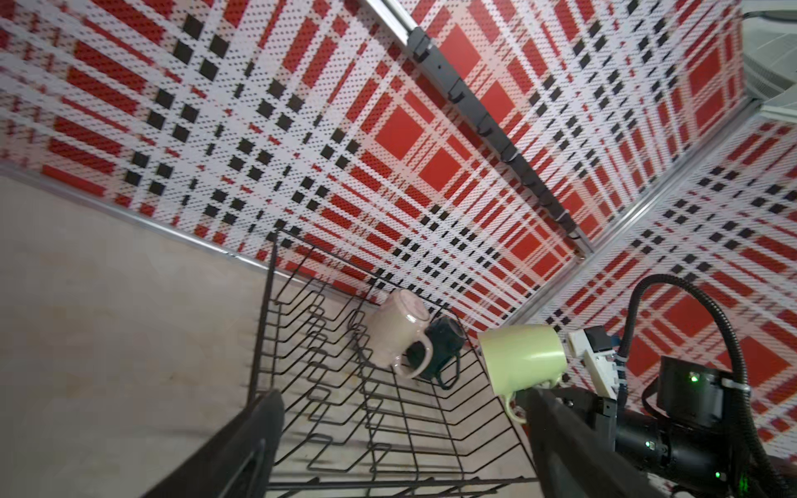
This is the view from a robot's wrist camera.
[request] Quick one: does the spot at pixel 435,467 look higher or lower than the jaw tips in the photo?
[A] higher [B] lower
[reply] B
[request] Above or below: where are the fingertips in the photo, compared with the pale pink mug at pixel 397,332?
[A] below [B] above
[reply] A
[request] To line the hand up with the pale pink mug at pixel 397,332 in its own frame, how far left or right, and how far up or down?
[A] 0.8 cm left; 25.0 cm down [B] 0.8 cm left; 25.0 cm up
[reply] A
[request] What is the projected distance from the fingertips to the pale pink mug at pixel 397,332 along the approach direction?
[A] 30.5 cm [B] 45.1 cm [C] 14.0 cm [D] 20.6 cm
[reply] A
